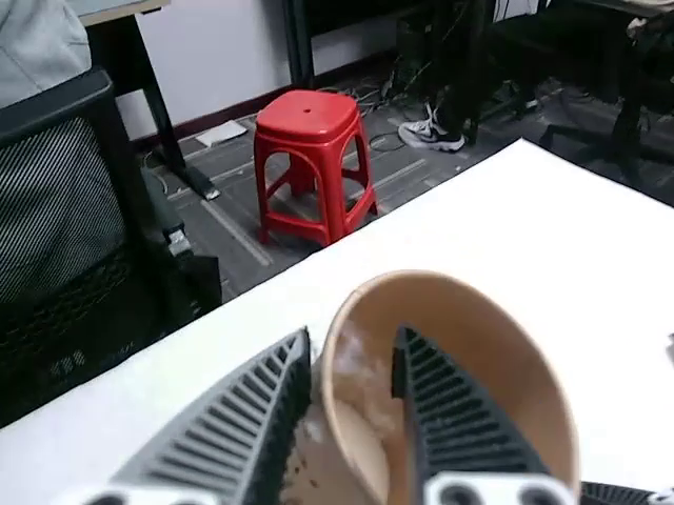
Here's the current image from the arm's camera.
[INFO] lens-to-spot at pixel x=608, y=305 distance (cm): 42.4
[INFO] the spot at pixel x=617, y=291 camera depth (cm): 43.6
[INFO] range to the spot at pixel x=91, y=400 (cm): 38.7
